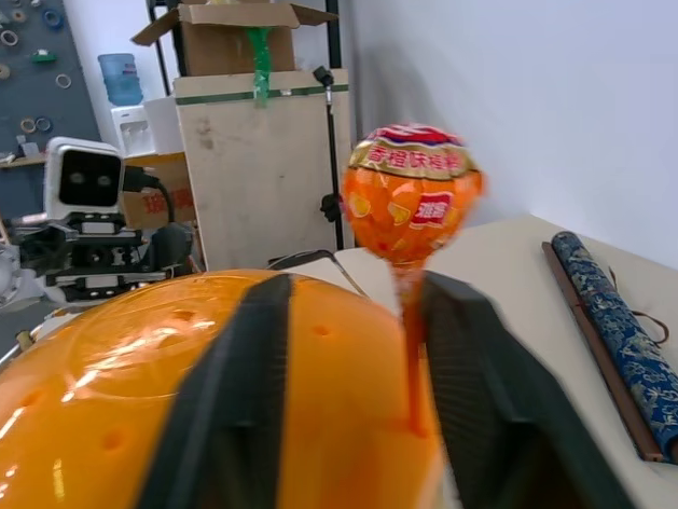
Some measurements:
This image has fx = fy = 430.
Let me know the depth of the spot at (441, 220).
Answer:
9.6 cm
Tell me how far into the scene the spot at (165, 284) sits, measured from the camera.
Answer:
16.4 cm
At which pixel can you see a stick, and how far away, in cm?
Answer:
(410, 351), 10.5 cm
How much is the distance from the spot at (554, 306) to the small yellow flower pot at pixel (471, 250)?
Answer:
I don't see a small yellow flower pot.
